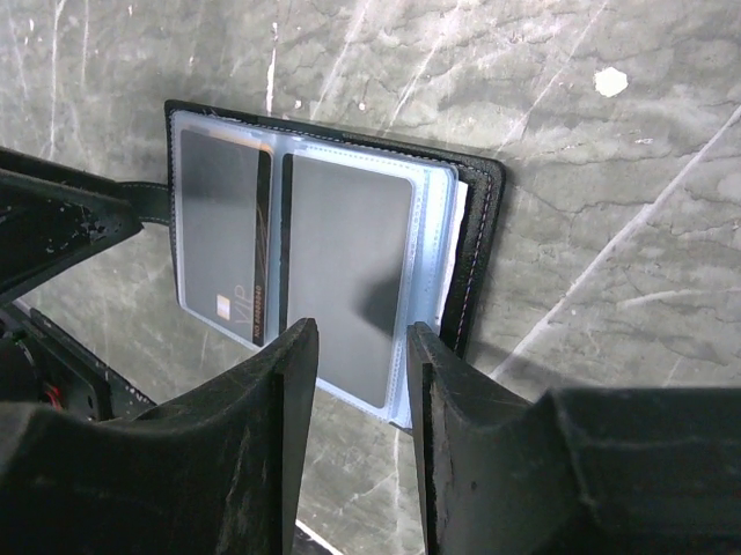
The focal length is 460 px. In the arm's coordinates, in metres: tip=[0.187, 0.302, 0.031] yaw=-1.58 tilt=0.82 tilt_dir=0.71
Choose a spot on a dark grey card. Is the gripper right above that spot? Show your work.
Dark grey card: at (345, 214)
Going straight down, the gripper lands at: (387, 316)
Gap right in the image ≈ -0.017 m
Gap up in the image ≈ 0.034 m
Image right, in the arm's axes = (cos(yaw), sin(yaw)) = (cos(-1.58), sin(-1.58)) = (-0.009, -1.000)
Image up, in the arm's axes = (-sin(yaw), cos(yaw)) = (1.000, -0.009)
Move = gap right · image right + gap up · image up = -0.017 · (-0.009, -1.000) + 0.034 · (1.000, -0.009) = (0.034, 0.017) m
New position = tip + move = (0.187, 0.302) + (0.034, 0.017) = (0.221, 0.319) m
Length of the move = √(0.034² + 0.017²) = 0.038 m
Lined up (within 0.02 m)? 0.038 ≥ 0.02, so no
